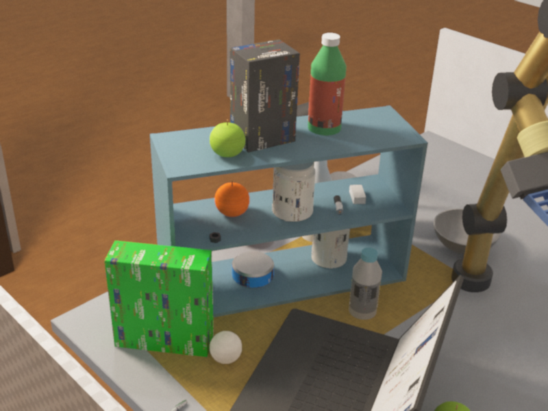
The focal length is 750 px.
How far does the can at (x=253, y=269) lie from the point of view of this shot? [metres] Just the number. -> 1.48
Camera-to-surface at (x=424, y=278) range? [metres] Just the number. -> 1.55
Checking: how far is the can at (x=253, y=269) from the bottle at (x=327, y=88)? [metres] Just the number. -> 0.39
